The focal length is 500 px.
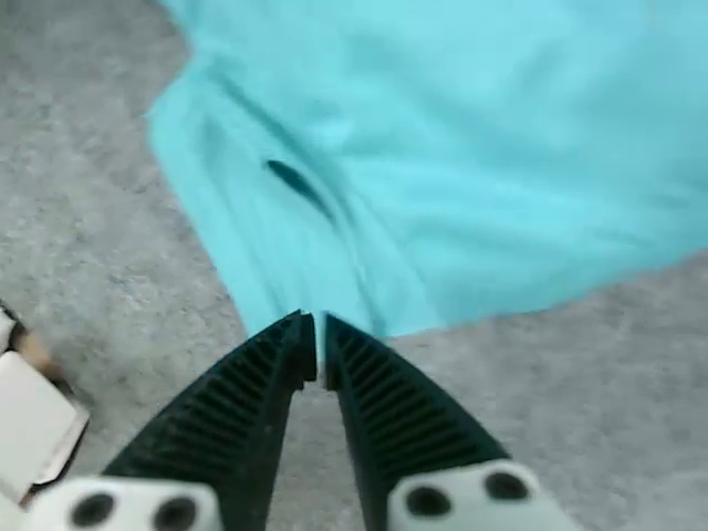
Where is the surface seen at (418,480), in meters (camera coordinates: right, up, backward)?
(0.011, -0.034, -0.078)

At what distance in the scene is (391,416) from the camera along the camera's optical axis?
0.311ft

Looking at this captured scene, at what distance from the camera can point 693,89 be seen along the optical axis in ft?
0.557

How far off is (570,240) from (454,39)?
0.295 feet

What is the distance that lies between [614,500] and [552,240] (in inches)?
6.63

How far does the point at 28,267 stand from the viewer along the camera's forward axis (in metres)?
0.217

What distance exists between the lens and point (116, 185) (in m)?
0.200

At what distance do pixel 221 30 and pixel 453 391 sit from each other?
0.180 meters

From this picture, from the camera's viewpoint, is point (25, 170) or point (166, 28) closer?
point (166, 28)

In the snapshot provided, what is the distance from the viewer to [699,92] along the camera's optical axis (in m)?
0.170

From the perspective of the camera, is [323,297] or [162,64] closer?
[162,64]

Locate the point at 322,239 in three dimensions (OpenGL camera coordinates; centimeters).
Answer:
(-1.1, 0.8, -20.7)

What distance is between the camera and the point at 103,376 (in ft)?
0.785

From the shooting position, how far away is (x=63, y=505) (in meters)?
0.072

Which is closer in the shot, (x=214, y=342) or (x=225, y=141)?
(x=225, y=141)

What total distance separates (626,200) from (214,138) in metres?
0.158

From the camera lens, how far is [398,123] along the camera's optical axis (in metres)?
0.181

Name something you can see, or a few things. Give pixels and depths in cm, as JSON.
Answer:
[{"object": "teal shirt", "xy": [476, 145], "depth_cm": 18.3}]
